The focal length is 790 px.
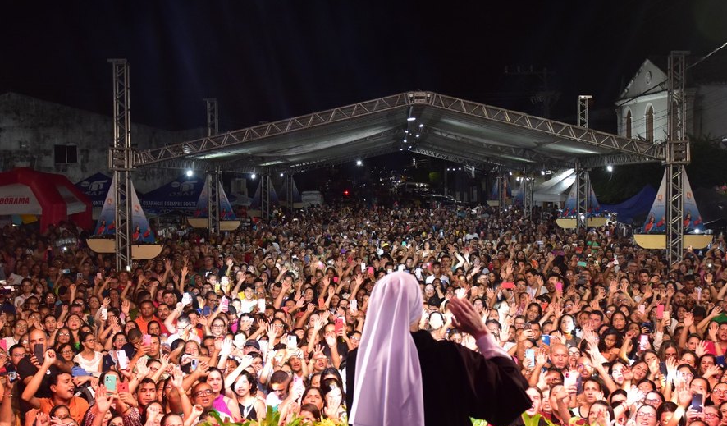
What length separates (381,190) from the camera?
7715cm

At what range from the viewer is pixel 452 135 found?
22496mm

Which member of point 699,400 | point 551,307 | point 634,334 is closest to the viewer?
point 699,400

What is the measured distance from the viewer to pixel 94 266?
45.8 ft

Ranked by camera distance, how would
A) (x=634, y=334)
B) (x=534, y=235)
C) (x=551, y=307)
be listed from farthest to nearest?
(x=534, y=235) → (x=551, y=307) → (x=634, y=334)

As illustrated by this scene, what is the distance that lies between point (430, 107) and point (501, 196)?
68.9 feet

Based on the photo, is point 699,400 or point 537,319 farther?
point 537,319

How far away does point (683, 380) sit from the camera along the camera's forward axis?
6.18 meters

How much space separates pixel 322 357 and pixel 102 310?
10.9 ft

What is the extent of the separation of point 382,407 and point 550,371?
11.8 feet

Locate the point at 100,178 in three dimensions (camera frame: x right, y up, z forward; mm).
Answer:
(-7142, 934, 21483)

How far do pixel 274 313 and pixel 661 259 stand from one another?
8.83 m

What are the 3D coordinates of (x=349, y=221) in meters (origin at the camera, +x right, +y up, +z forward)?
(-0.48, -0.28, 26.29)

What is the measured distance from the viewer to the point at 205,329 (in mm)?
8254

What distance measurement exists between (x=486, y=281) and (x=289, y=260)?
4.69 meters

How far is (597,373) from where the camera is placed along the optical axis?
658 cm

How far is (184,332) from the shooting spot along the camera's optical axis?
8484 mm

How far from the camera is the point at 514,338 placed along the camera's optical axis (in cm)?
793

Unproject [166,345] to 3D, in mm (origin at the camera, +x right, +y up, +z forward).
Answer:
(-1965, -1316, 7839)

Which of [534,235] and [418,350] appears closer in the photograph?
[418,350]

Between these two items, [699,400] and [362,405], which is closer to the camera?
[362,405]

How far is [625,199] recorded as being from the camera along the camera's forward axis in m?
32.3

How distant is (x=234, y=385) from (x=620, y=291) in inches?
247
